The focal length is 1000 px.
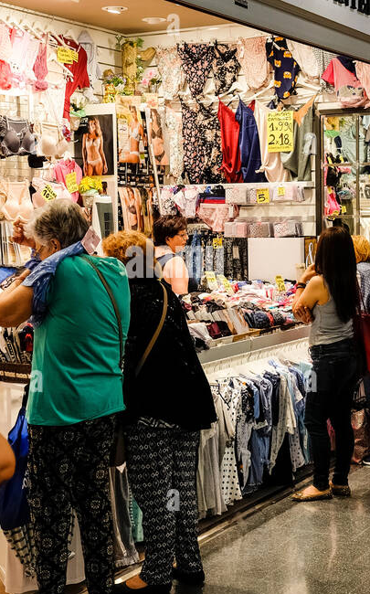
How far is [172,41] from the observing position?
25.7ft

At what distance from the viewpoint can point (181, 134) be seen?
8.00 m

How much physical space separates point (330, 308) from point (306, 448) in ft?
3.82

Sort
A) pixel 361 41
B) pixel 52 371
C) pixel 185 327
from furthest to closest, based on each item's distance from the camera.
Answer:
pixel 361 41
pixel 185 327
pixel 52 371

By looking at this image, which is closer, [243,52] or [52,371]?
[52,371]

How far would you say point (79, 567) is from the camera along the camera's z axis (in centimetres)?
436

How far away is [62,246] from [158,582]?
5.10 feet

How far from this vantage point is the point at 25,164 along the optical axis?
6619mm

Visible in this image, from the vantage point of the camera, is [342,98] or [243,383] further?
[342,98]

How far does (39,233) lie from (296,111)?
180 inches

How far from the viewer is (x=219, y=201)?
794 centimetres

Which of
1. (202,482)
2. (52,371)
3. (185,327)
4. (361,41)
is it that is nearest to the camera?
(52,371)

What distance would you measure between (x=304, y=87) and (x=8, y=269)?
358cm

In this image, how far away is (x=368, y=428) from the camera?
268 inches

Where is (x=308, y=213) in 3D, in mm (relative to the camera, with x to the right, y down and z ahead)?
(956, -648, 7798)

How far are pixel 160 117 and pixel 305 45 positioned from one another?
1262mm

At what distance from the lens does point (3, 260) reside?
637cm

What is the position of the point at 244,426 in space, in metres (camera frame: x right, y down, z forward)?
(0.32, 0.71, 5.49)

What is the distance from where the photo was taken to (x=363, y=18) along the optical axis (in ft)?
22.6

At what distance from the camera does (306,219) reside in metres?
7.80

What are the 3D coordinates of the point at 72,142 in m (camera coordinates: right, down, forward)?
(-0.78, -1.07, 6.95)

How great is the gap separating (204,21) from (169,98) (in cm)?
72

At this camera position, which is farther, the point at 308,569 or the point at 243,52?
the point at 243,52
